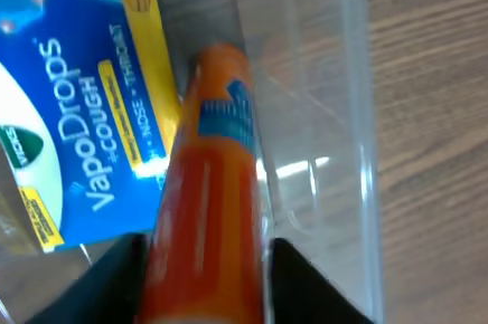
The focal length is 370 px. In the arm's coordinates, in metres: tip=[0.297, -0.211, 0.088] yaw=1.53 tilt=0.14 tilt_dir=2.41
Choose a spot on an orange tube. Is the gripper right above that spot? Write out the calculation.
Orange tube: at (215, 212)
Spot straight below the gripper: (186, 125)
Error right in the picture ≈ 0.002 m
Error up in the picture ≈ 0.017 m, ignoring height (the point only appears below the landing spot because of the viewpoint)
Picture right, in the arm's axes = (cos(yaw), sin(yaw)) = (cos(1.53), sin(1.53)) = (0.041, 0.999)
Picture up, in the arm's axes = (-sin(yaw), cos(yaw)) = (-0.999, 0.041)
Move = error right · picture right + error up · picture up = 0.002 · (0.041, 0.999) + 0.017 · (-0.999, 0.041) = (-0.017, 0.003) m
New position = tip + move = (0.297, -0.211) + (-0.017, 0.003) = (0.280, -0.208) m
Distance to move = √((-0.017)² + 0.003²) = 0.017 m
Lined up (within 0.02 m)? 0.017 < 0.02, so yes
